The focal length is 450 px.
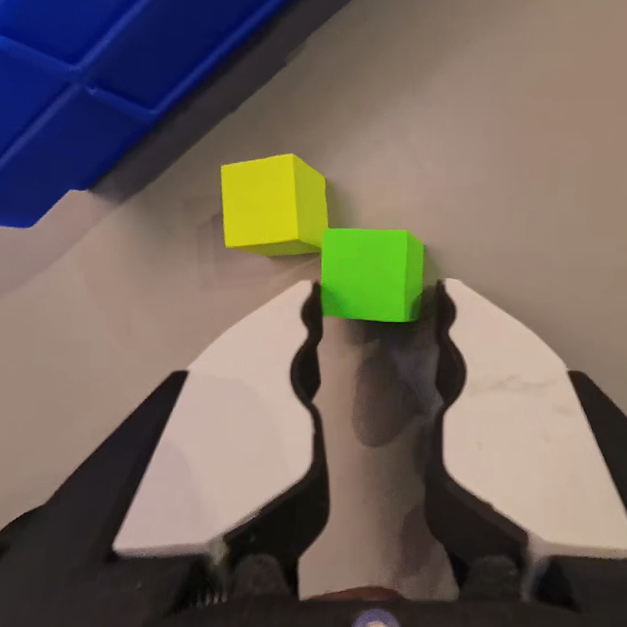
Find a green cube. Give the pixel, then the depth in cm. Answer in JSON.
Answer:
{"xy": [368, 274], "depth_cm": 12.7}

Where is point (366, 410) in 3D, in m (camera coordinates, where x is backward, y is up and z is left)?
(-0.153, -0.033, -0.019)

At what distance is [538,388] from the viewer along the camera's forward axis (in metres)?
0.08

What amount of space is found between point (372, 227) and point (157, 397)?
0.09 m

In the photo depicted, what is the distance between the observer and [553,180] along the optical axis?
12.8 cm

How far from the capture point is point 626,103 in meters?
0.12

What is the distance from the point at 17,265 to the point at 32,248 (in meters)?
0.01

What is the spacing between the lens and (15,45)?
0.385 ft

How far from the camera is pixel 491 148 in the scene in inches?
5.35

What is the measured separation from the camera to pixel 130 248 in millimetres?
196

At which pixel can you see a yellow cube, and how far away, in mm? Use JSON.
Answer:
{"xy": [269, 204], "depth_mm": 140}

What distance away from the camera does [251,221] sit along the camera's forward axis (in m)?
0.14

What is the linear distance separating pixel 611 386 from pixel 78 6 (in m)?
0.17

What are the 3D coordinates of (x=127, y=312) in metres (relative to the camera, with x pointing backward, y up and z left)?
(-0.197, 0.000, 0.073)

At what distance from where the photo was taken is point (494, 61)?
135 mm
